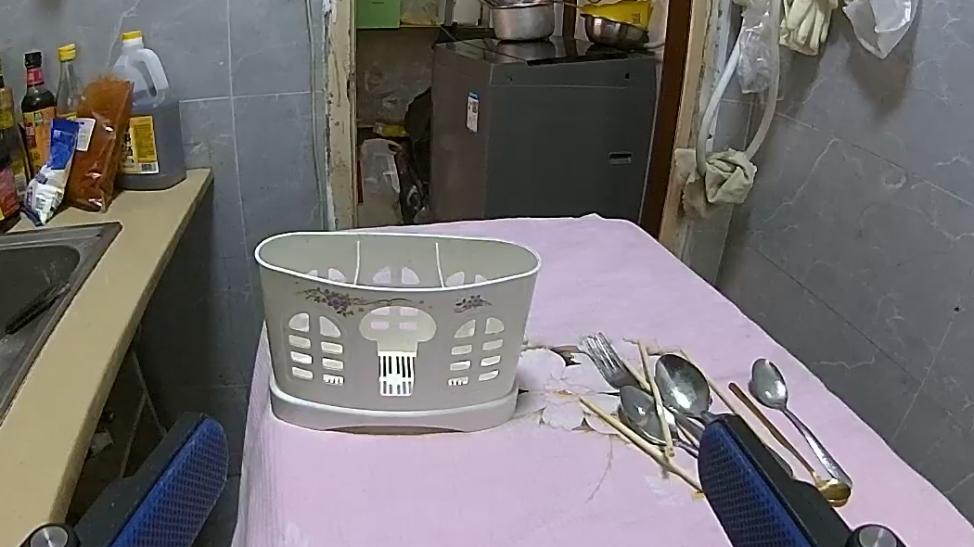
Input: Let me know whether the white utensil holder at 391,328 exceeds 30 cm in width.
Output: No
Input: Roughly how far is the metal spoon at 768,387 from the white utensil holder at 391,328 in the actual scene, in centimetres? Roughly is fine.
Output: 31 cm
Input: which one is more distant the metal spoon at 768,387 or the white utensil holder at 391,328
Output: The metal spoon
